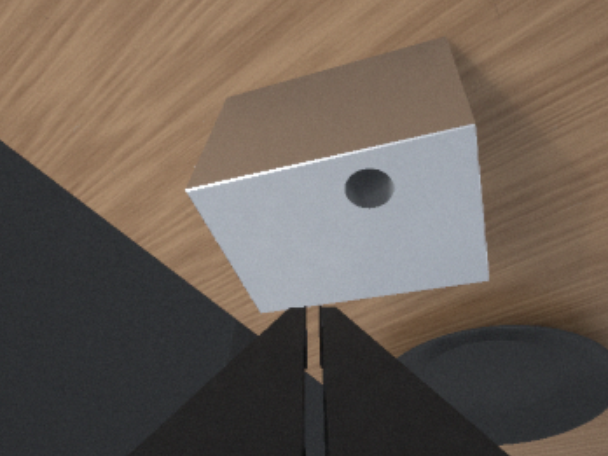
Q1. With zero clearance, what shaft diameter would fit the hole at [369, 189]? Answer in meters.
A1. Approx. 0.018 m

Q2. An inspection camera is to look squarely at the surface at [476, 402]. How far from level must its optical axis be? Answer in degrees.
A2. Approx. 90°

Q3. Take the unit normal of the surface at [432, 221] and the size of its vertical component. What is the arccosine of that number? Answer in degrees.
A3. Approx. 0°

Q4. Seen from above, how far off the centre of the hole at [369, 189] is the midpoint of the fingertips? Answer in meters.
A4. Approx. 0.016 m

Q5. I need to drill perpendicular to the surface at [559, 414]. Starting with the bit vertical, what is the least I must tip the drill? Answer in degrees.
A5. Approx. 22°

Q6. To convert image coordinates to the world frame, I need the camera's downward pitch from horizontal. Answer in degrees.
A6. Approx. 48°

